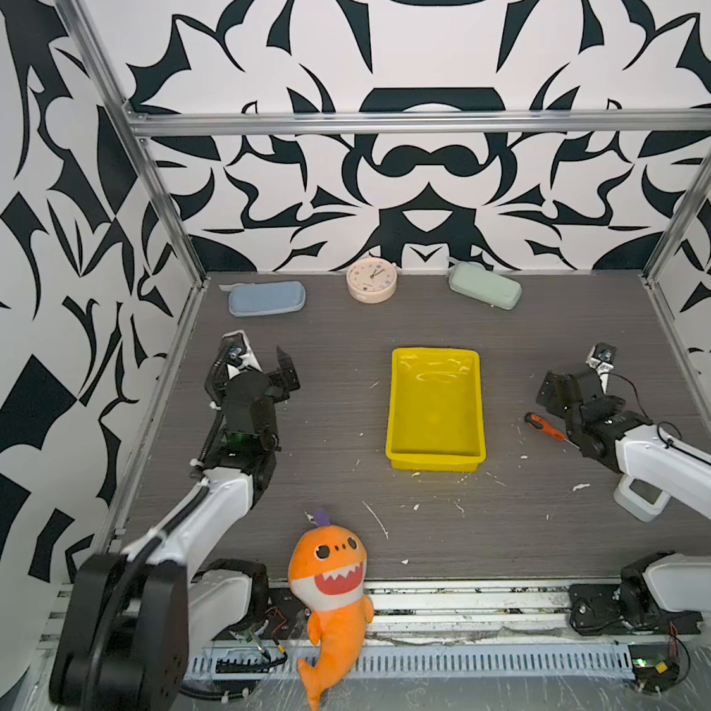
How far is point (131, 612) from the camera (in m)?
0.475
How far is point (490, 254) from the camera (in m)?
1.244
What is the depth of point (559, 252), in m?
1.244
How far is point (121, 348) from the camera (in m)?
0.961
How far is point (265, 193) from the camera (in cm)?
109.9
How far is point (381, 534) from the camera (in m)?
0.836
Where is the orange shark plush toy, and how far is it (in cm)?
(327, 565), 71.5 cm
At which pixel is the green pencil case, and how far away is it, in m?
(472, 279), 1.195 m
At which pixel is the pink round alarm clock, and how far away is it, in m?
(371, 281), 1.183 m
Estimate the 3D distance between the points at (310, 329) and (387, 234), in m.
0.299
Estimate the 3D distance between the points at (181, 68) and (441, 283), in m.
0.709
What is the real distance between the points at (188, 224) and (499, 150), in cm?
75.1
